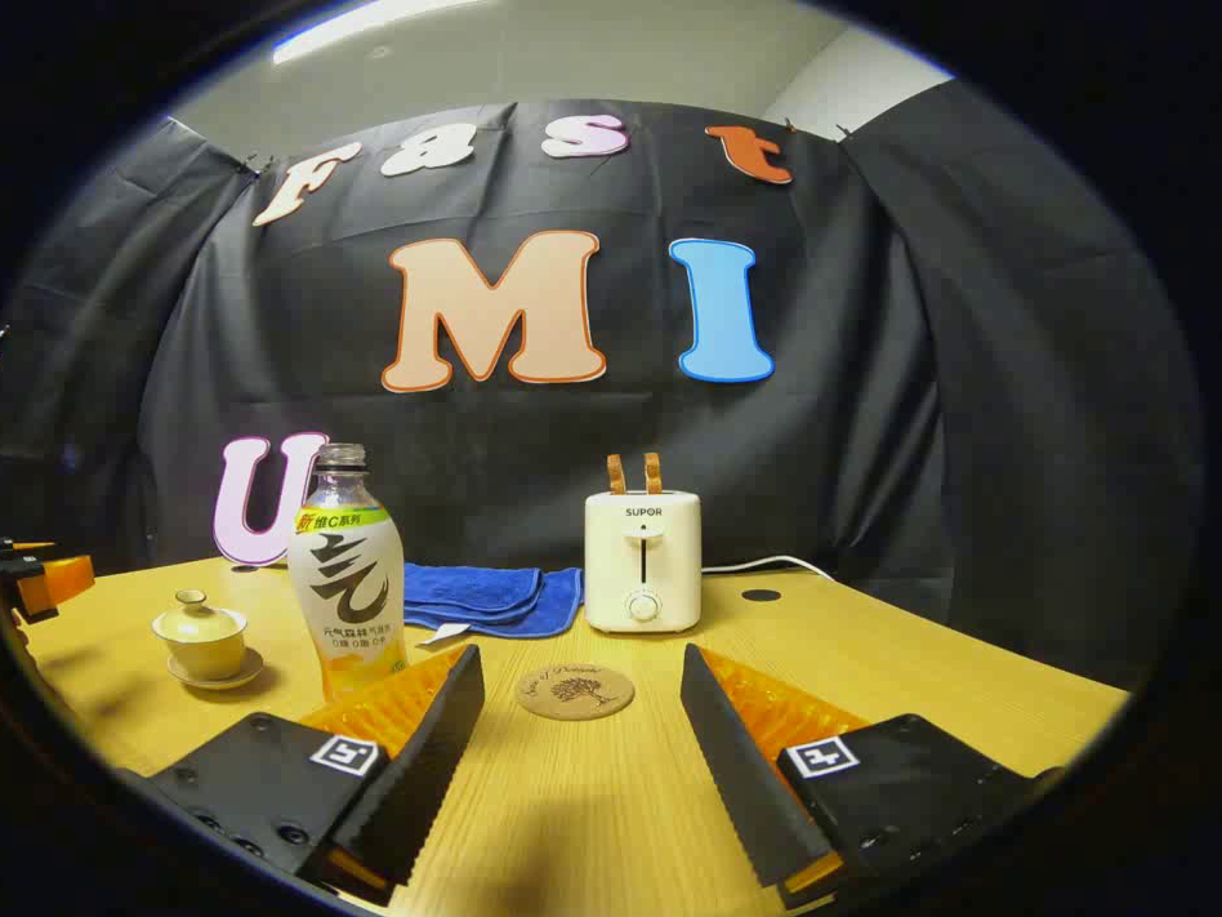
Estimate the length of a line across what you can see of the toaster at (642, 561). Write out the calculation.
True size ≈ 12.1 cm
Edges: (584, 561), (700, 561)
Size in the image = 700 − 584 = 116 px
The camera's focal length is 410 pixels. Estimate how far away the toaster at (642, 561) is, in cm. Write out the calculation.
Depth = focal length × true size / size in the image = 410 × 12.1 / 116 = 42.8 cm
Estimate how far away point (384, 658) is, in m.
0.177
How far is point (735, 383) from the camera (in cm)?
69.3
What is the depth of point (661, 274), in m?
0.687
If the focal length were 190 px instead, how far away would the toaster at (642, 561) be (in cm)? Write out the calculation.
Depth = focal length × true size / size in the image = 190 × 12.1 / 116 = 19.8 cm
